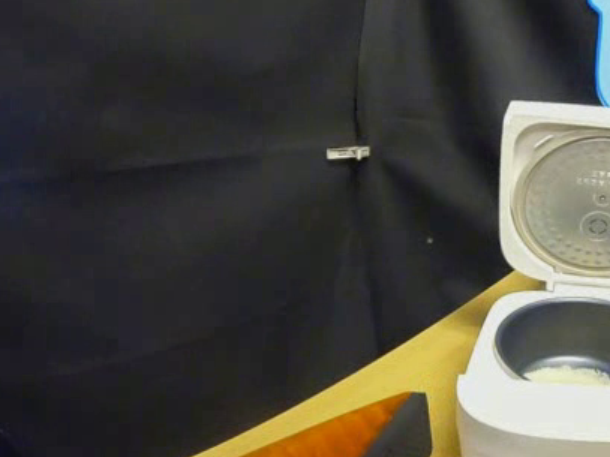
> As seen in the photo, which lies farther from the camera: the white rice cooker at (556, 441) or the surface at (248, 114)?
The surface at (248, 114).
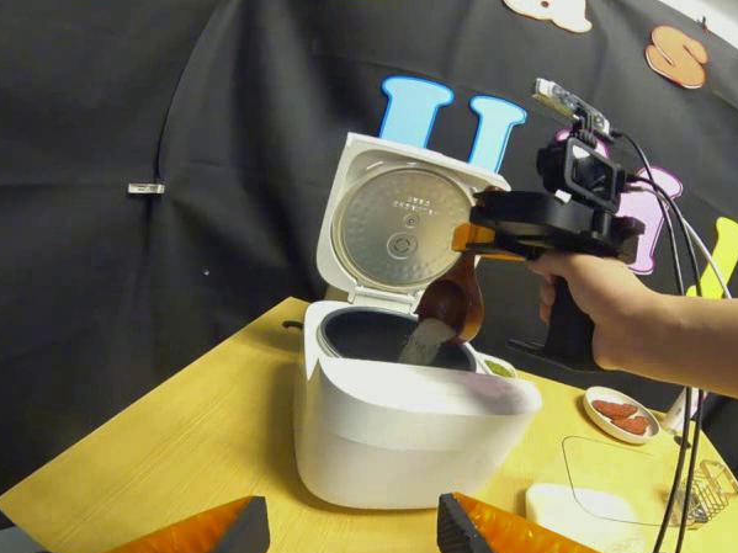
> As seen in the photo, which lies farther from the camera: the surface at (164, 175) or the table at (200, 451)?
The surface at (164, 175).
